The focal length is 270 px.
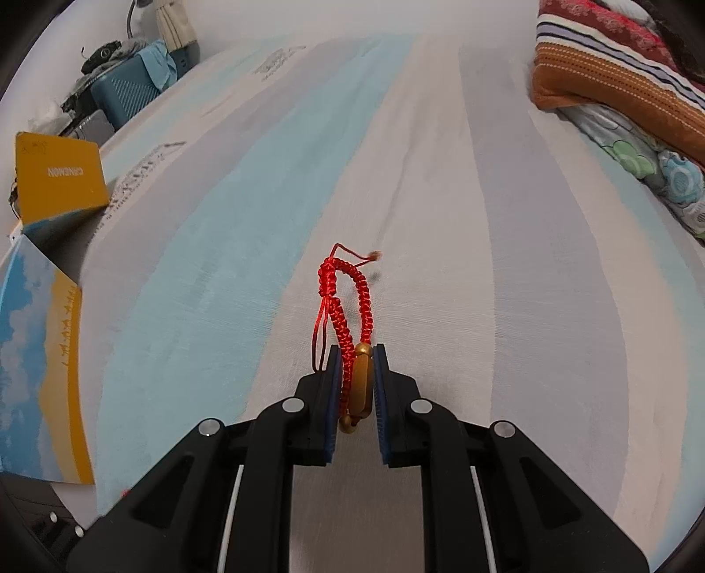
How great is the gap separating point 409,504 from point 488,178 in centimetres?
31.1

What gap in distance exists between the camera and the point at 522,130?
0.350m

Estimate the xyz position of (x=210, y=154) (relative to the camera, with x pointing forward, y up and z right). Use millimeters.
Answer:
(317, 193, -218)

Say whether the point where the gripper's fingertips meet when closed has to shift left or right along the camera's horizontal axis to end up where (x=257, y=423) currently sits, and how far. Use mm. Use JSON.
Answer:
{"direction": "left", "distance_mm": 31}

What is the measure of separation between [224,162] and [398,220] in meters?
0.248

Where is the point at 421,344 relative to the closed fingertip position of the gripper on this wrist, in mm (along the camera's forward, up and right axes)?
(38, 1, 37)

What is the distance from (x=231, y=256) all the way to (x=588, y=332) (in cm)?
30.9

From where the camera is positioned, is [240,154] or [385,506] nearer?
[385,506]

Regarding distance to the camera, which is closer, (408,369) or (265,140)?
(408,369)

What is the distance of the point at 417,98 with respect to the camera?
0.389 m

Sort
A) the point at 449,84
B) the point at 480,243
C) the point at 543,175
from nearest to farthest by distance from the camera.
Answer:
the point at 480,243 → the point at 543,175 → the point at 449,84

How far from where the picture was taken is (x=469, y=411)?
144 mm

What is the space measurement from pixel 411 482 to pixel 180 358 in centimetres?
17.6

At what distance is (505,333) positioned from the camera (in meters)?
0.169

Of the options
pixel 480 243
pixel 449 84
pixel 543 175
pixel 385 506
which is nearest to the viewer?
pixel 385 506

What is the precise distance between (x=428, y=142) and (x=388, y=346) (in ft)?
0.890

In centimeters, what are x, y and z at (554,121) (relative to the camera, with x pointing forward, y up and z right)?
(39.9, 36.7, 42.7)

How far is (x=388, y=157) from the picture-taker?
0.932ft

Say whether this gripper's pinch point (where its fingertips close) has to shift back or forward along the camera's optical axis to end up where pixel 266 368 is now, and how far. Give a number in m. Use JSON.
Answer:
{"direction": "forward", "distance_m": 0.031}

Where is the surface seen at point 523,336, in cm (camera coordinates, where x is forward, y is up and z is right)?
(16.7, -3.5, 11.6)

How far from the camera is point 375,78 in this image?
447 mm

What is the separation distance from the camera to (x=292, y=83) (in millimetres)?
460

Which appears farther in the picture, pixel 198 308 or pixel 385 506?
pixel 198 308

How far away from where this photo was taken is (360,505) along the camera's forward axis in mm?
118

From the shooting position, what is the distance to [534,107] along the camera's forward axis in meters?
0.424

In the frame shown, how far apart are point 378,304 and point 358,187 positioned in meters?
0.131

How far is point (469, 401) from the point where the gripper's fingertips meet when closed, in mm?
76
